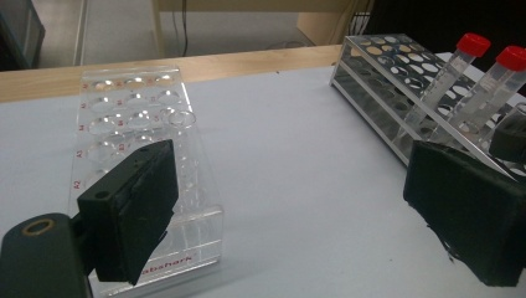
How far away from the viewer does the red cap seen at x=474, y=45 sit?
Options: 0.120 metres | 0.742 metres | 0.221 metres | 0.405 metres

0.221 metres

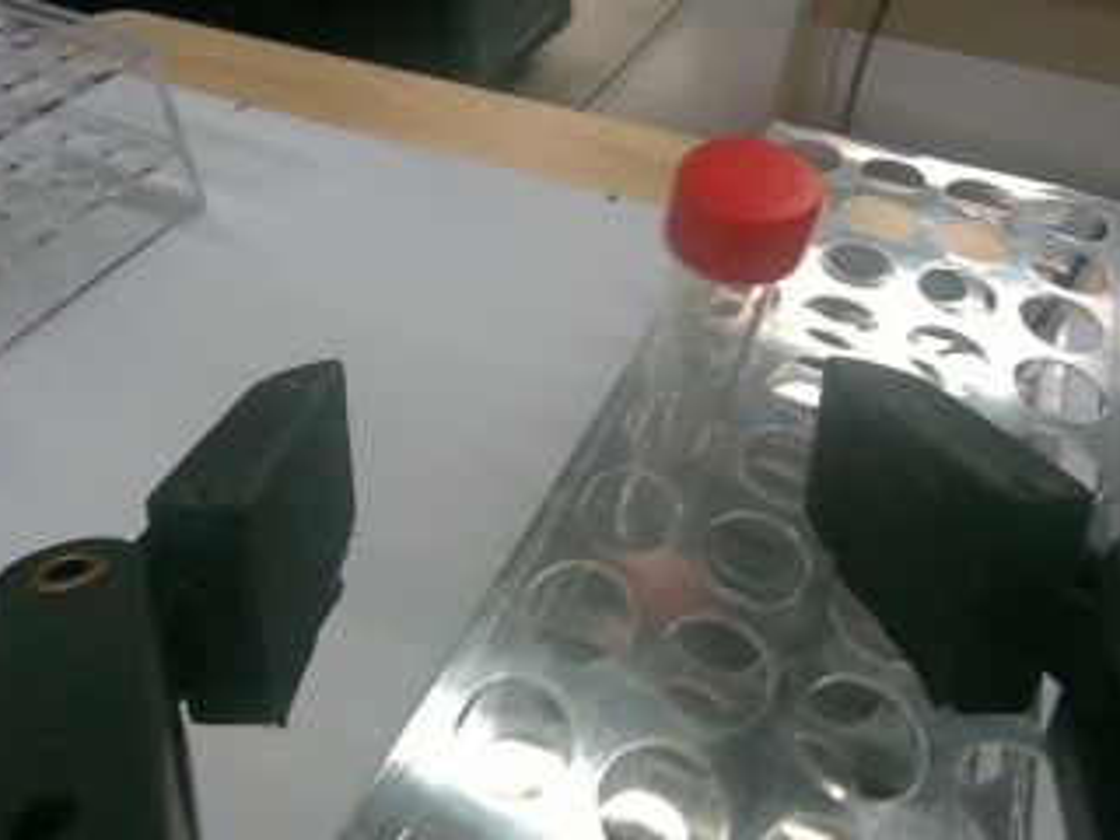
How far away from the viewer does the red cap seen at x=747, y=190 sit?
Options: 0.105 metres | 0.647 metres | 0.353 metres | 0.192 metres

0.105 metres

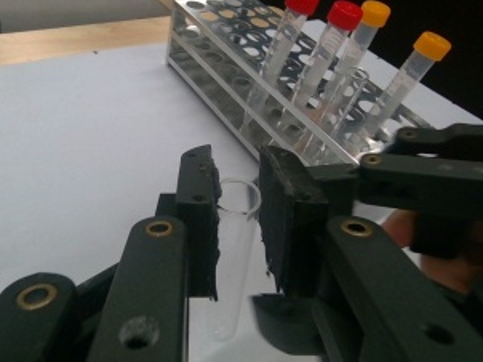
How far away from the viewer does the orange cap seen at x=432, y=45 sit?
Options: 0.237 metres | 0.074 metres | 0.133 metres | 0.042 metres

0.237 metres

